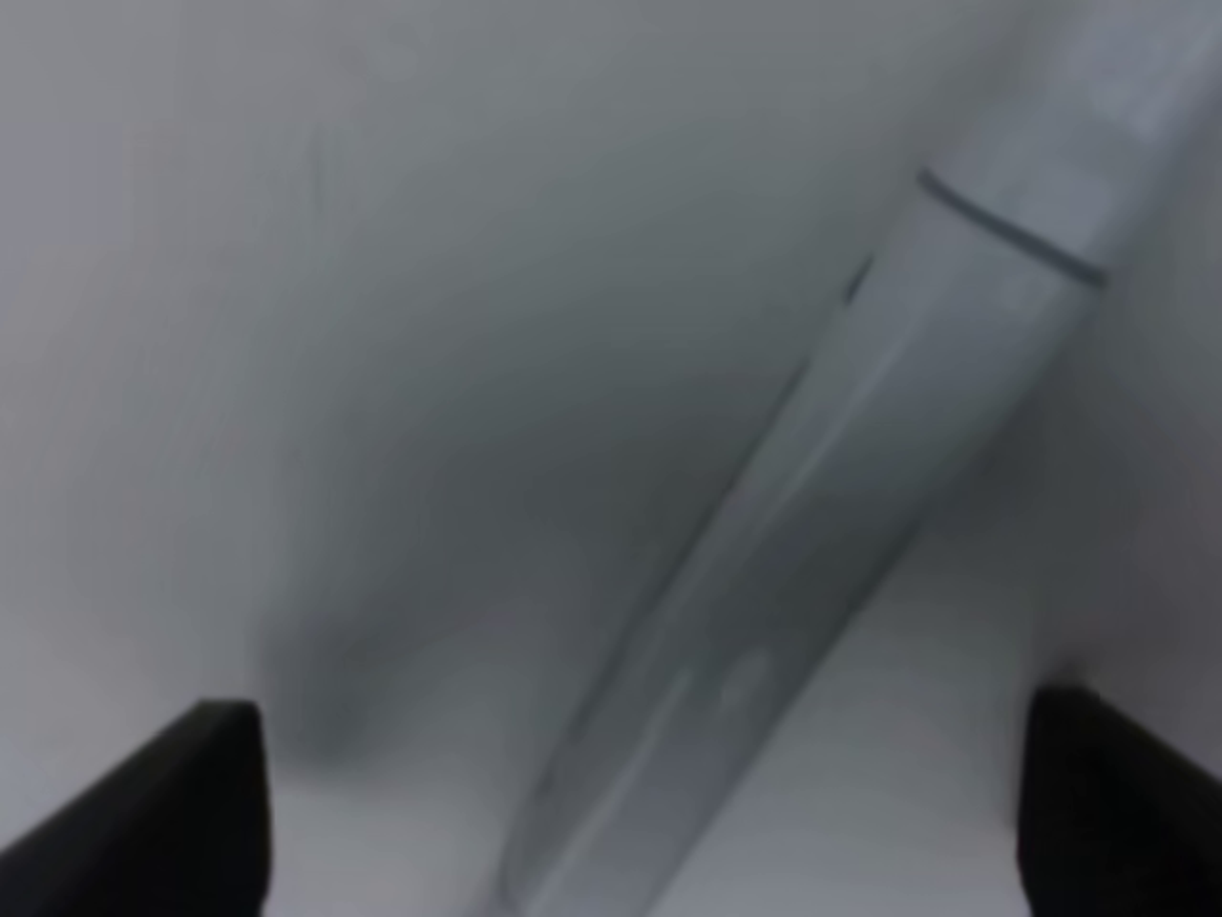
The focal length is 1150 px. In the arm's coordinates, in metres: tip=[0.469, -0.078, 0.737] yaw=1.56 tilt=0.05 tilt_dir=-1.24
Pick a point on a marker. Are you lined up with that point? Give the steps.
Marker: at (839, 518)
Spot straight below the gripper: (652, 704)
Gap right in the picture ≈ 0.020 m
Gap up in the picture ≈ 0.023 m
Picture right, in the arm's axes = (cos(yaw), sin(yaw)) = (cos(1.56), sin(1.56)) = (0.011, 1.000)
Picture up, in the arm's axes = (-sin(yaw), cos(yaw)) = (-1.000, 0.011)
Move = gap right × picture right + gap up × picture up = 0.020 × (0.011, 1.000) + 0.023 × (-1.000, 0.011) = (-0.023, 0.020) m
Target = tip + move = (0.469, -0.078) + (-0.023, 0.020) = (0.446, -0.058) m
Distance to move = √((-0.023)² + 0.020²) = 0.030 m
Lined up (within 0.02 m)? 0.030 ≥ 0.02, so no
